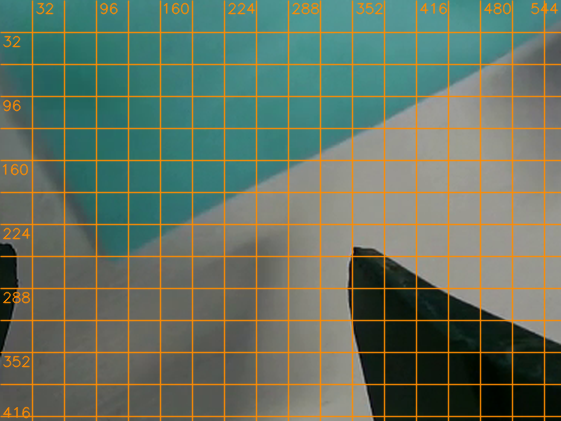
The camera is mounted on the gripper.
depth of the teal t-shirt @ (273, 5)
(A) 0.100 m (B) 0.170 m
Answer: B
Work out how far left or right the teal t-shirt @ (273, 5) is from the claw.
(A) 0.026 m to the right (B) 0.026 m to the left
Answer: A
